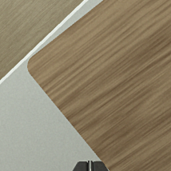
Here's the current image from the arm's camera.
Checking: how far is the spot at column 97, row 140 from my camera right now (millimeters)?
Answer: 186
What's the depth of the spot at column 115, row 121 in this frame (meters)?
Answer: 0.184
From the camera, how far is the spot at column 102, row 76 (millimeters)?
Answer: 178
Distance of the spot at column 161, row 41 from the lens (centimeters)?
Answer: 17.6
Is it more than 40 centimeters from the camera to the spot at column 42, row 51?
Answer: no
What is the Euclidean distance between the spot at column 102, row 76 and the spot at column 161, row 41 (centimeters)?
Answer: 4.7
